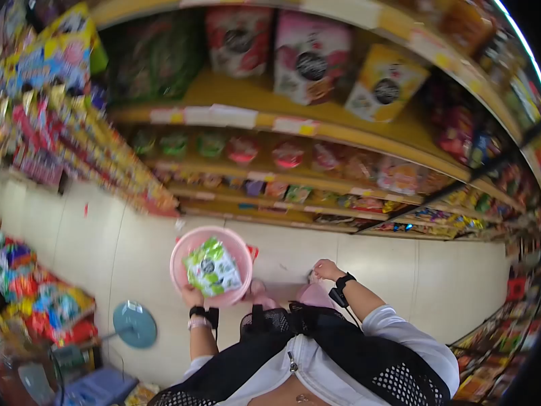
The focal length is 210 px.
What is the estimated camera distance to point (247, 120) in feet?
1.353

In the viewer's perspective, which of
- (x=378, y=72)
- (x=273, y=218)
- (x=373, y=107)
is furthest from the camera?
(x=273, y=218)

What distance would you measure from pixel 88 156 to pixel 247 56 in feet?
1.432

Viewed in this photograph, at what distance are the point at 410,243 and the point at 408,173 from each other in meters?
1.043

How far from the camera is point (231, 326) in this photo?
73.7cm

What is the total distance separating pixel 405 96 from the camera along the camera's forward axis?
34.0 centimetres

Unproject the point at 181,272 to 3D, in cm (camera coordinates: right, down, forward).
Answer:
(-35.5, 28.2, 75.5)

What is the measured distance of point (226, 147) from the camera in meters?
0.579

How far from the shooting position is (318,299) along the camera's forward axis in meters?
0.673

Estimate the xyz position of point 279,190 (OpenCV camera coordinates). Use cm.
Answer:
(3.9, -5.1, 85.6)

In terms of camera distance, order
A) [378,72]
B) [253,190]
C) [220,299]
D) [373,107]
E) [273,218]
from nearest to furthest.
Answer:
[378,72], [373,107], [220,299], [253,190], [273,218]

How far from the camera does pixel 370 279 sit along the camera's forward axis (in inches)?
51.45

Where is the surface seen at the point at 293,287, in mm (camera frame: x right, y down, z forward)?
(140, 489, 1143)

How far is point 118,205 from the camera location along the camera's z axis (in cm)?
120.4

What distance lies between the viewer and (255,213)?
120.7cm

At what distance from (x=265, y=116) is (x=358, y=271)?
1302 millimetres

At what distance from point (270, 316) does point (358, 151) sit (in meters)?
0.569

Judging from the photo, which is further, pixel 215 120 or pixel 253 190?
pixel 253 190

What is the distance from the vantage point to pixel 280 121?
0.414 metres

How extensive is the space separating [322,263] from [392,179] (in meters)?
0.379

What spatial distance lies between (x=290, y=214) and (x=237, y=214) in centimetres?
31.1
